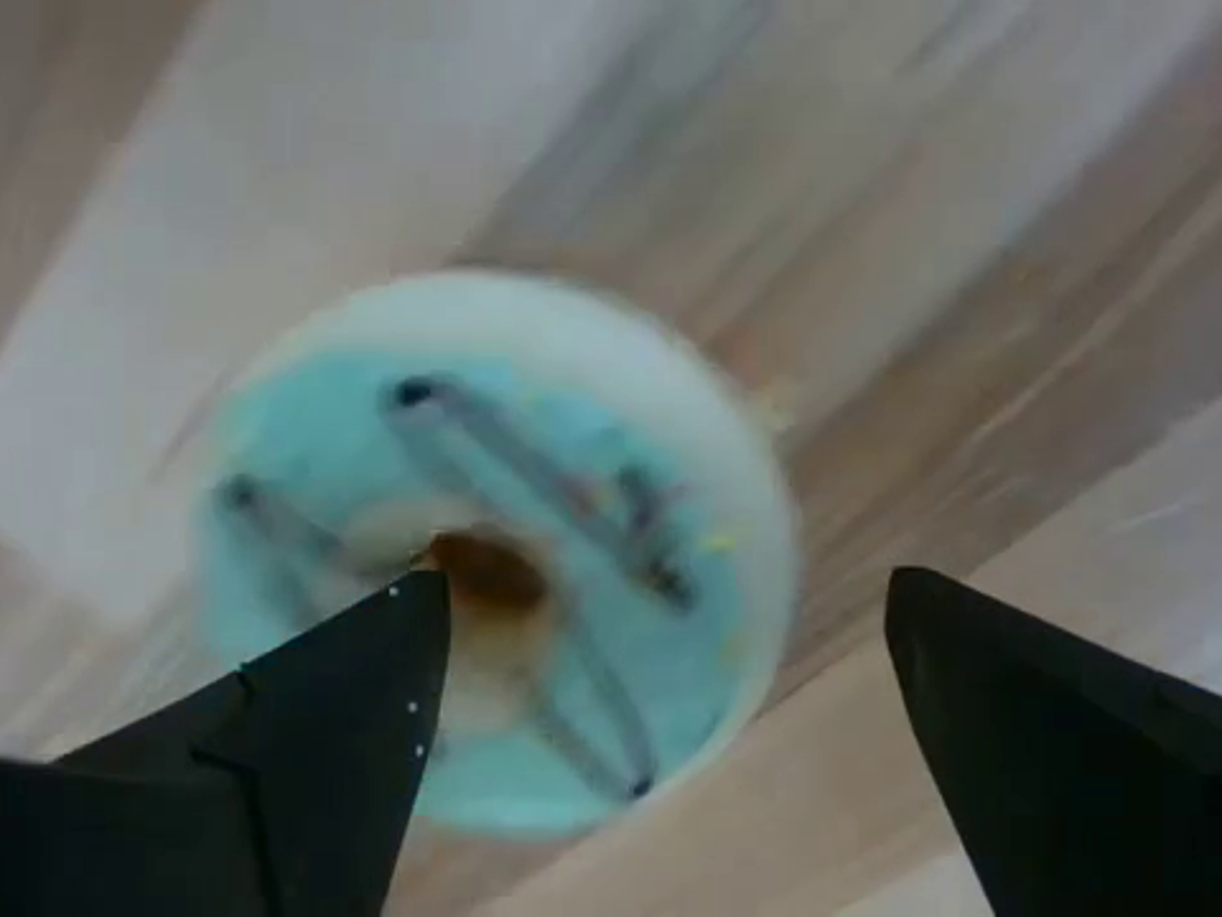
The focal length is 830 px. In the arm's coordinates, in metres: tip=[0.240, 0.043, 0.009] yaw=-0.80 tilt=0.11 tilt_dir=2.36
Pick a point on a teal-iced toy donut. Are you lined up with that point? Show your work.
Teal-iced toy donut: pixel (505, 551)
Where the gripper would land: (675, 610)
Error right in the picture ≈ -0.021 m
Error up in the picture ≈ 0.010 m
Picture right, in the arm's axes = (cos(yaw), sin(yaw)) = (cos(-0.80), sin(-0.80)) = (0.697, -0.717)
Picture up, in the arm's axes = (-sin(yaw), cos(yaw)) = (0.717, 0.697)
Move = error right × picture right + error up × picture up = -0.021 × (0.697, -0.717) + 0.010 × (0.717, 0.697) = (-0.007, 0.022) m
New position = tip + move = (0.240, 0.043) + (-0.007, 0.022) = (0.233, 0.065) m
Distance to move = √((-0.007)² + 0.022²) = 0.023 m
Lined up (within 0.02 m)? 0.023 ≥ 0.02, so no
